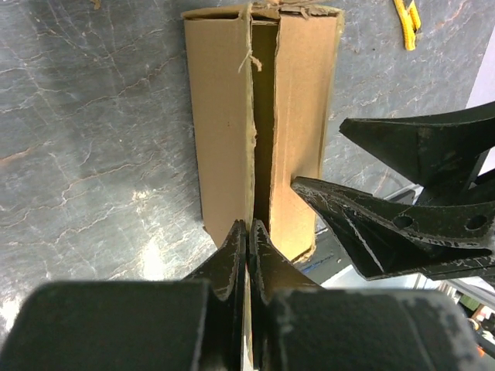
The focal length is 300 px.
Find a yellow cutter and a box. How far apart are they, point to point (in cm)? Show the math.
Yellow cutter: pixel (407, 13), depth ≈ 35.5 cm
Box: pixel (261, 58), depth ≈ 16.5 cm
Gap in the image plane ≈ 22.4 cm
Depth gap = 35.5 - 16.5 = 19.0 cm
Total distance = sqrt(gap in the image plane^2 + depth gap^2) = sqrt(22.4^2 + 19.0^2) = 29.4 cm
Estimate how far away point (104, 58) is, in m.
0.189
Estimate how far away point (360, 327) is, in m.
0.031
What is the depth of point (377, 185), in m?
0.504
